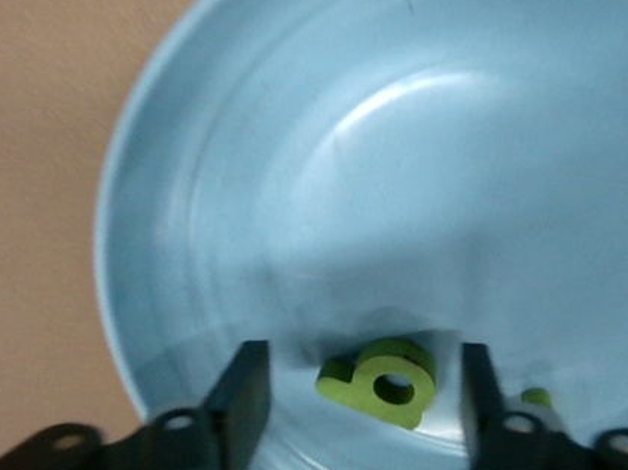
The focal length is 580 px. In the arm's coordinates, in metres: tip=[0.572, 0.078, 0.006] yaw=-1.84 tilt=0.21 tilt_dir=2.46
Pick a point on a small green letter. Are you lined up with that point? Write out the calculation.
Small green letter: pixel (381, 381)
Going straight down, the gripper lands at: (363, 391)
Gap right in the picture ≈ 0.005 m
Gap up in the picture ≈ 0.000 m
Picture right, in the arm's axes = (cos(yaw), sin(yaw)) = (cos(-1.84), sin(-1.84)) = (-0.266, -0.964)
Picture up, in the arm's axes = (-sin(yaw), cos(yaw)) = (0.964, -0.266)
Move = gap right × picture right + gap up × picture up = 0.005 × (-0.266, -0.964) + 0.000 × (0.964, -0.266) = (-0.001, -0.005) m
Goal = tip + move = (0.572, 0.078) + (-0.001, -0.005) = (0.571, 0.073) m
Length of the move = √((-0.001)² + (-0.005)²) = 0.005 m
Lined up (within 0.02 m)? 0.005 < 0.02, so yes
